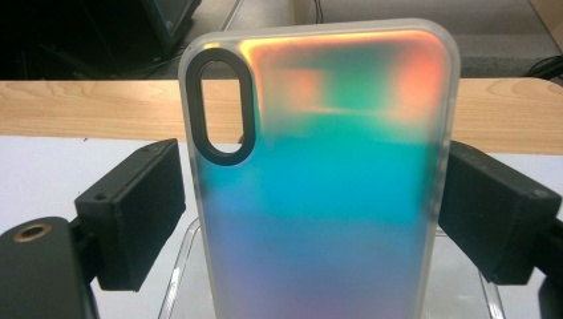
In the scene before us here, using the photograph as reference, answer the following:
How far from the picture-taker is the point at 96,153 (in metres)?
0.238

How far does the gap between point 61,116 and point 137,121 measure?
93 mm

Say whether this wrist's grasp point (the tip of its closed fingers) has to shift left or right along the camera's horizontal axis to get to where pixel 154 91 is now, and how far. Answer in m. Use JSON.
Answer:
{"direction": "left", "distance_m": 0.146}

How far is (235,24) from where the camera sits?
5.615ft

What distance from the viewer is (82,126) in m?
0.292

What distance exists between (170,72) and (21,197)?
53.00 inches

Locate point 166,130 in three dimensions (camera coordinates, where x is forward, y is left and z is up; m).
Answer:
(0.275, 0.109, 0.027)

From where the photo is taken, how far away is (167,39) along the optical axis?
4.565ft

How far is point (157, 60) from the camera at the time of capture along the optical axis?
1.409 metres

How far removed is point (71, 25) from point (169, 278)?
4.523ft

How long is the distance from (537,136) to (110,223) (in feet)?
0.937

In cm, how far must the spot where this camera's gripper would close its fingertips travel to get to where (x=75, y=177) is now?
20.4

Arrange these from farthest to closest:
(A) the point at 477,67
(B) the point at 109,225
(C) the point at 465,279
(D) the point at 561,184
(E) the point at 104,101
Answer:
(A) the point at 477,67, (E) the point at 104,101, (D) the point at 561,184, (C) the point at 465,279, (B) the point at 109,225

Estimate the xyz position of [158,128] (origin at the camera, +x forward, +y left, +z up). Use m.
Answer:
(0.278, 0.118, 0.030)

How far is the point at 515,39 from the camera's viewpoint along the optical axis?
1296mm

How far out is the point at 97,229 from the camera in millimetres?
68

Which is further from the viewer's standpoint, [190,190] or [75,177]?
[75,177]

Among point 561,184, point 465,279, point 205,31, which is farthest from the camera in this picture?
point 205,31

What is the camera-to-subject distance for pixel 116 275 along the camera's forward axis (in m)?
0.072

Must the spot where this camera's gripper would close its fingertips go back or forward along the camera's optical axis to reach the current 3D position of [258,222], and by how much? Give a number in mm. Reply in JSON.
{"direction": "back", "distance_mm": 23}

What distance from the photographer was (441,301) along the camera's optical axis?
144 millimetres

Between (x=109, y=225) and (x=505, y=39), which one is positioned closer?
(x=109, y=225)

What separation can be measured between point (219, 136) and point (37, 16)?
1.321 m

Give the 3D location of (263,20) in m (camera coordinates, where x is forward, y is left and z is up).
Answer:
(1.694, 0.103, 0.816)

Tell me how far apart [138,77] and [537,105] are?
4.989 ft

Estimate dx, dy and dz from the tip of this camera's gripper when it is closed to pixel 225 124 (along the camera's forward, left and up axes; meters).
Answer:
(0.158, 0.061, 0.039)

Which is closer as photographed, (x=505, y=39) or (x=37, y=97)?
(x=37, y=97)
